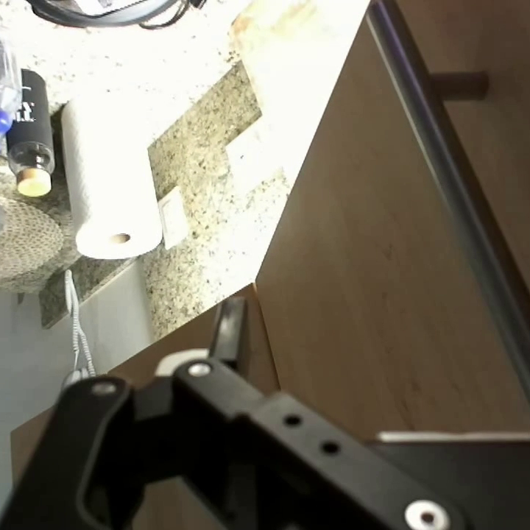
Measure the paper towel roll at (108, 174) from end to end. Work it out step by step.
True span ≈ 32.1 cm
Edge pixels: (95, 95), (122, 258)
Span in pixels = √((122 − 95)² + (258 − 95)²) = 165 px
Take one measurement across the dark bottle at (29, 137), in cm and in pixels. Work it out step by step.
True span ≈ 22.6 cm
Edge pixels: (24, 69), (34, 196)
Span in pixels = √((34 − 24)² + (196 − 69)²) = 127 px
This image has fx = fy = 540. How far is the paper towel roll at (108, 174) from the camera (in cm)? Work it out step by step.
Distance = focal length × true span ÷ span in pixels = 540 × 32.1 ÷ 165 = 105.1 cm
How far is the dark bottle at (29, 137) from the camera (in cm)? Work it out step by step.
Distance = focal length × true span ÷ span in pixels = 540 × 22.6 ÷ 127 = 96.1 cm
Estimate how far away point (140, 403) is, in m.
0.11
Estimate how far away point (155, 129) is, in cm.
118.6
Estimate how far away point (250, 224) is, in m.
0.98
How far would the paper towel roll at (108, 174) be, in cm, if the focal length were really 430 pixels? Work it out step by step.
Distance = focal length × true span ÷ span in pixels = 430 × 32.1 ÷ 165 = 83.7 cm
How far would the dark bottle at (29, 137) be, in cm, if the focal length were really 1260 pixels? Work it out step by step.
Distance = focal length × true span ÷ span in pixels = 1260 × 22.6 ÷ 127 = 224.2 cm
